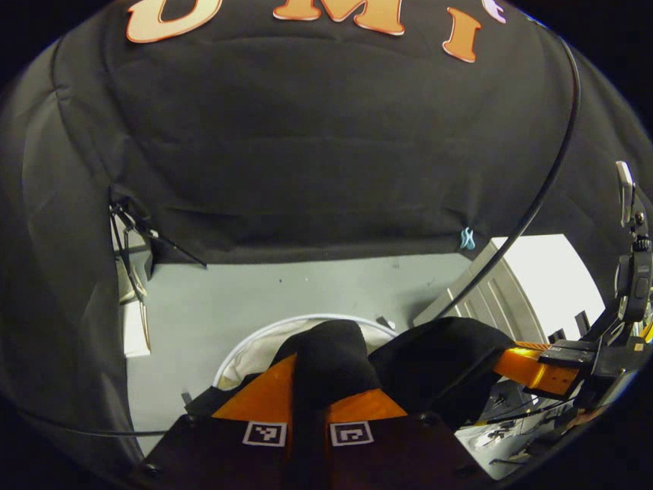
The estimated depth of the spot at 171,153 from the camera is 0.600 m.
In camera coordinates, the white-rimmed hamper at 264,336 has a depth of 0.369 m.
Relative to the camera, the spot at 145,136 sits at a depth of 0.531 m.
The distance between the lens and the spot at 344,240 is 1.081 m.
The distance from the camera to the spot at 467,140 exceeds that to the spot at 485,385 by 0.646 m.
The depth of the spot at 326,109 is 0.614 m.
